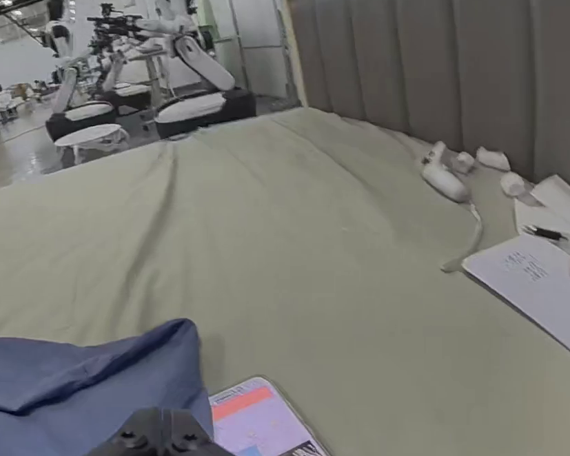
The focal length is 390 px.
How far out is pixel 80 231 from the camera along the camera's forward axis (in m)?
0.575

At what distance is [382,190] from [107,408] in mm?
488

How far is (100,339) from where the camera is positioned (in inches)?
13.44

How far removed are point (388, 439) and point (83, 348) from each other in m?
0.265

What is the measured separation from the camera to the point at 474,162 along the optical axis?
2.145 ft

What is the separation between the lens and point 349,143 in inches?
32.61

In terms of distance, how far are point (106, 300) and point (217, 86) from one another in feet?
8.156

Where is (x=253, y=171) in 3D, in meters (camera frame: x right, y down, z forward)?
(-0.056, -0.105, 0.733)

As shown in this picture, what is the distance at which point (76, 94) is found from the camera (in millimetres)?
3725

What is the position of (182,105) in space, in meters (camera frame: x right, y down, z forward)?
(-0.648, -0.829, 2.497)

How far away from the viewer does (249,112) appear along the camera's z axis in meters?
2.666

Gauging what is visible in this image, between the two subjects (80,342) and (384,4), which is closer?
(80,342)

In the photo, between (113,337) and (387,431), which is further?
(113,337)

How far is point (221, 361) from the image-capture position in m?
0.318

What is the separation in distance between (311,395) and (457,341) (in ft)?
0.457

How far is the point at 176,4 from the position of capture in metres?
2.171

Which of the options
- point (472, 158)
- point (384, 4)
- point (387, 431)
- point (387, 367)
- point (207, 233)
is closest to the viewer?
point (387, 431)

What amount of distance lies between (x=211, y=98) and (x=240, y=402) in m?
2.538

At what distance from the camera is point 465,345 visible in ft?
1.037

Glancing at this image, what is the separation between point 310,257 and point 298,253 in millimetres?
18

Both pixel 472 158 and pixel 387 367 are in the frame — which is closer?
pixel 387 367

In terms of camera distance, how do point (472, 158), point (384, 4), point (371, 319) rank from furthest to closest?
point (384, 4)
point (472, 158)
point (371, 319)

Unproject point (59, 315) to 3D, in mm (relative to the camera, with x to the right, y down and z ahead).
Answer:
(-247, 99, 378)
